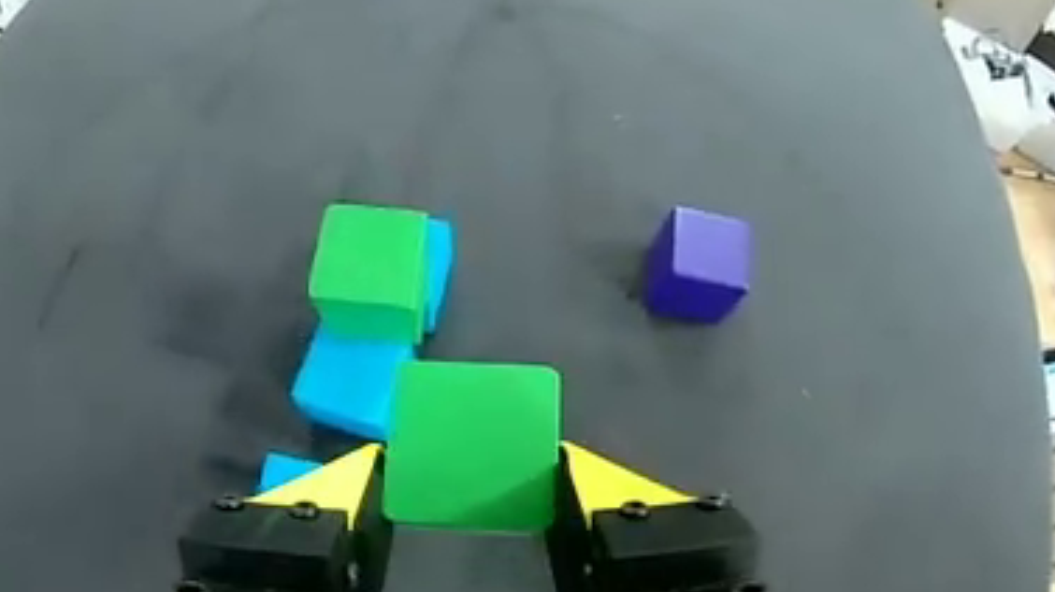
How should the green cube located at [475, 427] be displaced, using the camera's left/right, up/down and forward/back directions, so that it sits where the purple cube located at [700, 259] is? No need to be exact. Right: 8 cm, then up: 3 cm, then forward: 9 cm.
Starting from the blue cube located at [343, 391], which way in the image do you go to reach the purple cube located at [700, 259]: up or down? Up.
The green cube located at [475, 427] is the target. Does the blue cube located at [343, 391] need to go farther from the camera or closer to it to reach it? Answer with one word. Closer.
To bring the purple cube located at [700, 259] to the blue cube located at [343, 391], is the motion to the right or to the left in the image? Left.
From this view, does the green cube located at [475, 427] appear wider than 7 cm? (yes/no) No.
